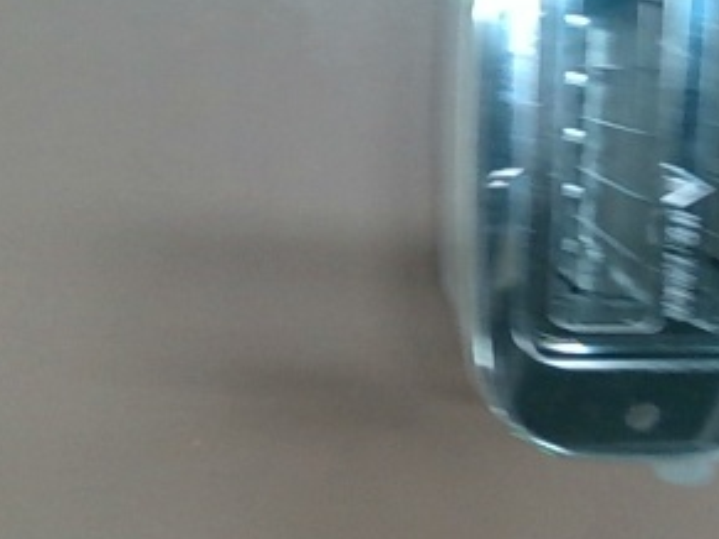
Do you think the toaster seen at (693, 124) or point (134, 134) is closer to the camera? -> toaster seen at (693, 124)
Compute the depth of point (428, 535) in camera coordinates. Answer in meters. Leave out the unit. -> 0.571
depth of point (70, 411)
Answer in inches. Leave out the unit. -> 21.9
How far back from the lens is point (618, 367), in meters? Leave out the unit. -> 0.350
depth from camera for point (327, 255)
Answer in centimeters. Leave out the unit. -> 53.4
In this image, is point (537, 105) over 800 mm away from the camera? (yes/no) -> no
